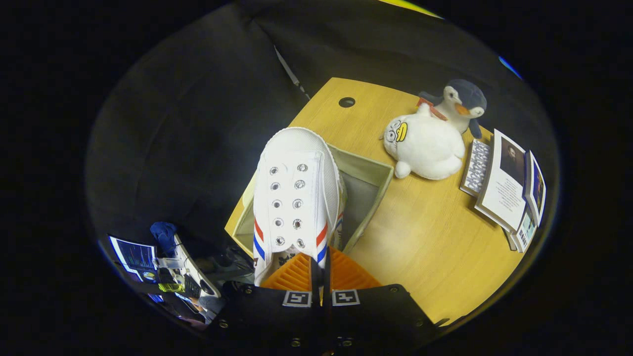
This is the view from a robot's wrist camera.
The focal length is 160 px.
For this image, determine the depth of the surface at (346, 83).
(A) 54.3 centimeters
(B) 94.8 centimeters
A
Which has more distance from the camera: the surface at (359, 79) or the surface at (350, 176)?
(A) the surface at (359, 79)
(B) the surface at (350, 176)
A
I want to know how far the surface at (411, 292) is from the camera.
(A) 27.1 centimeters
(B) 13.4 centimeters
A
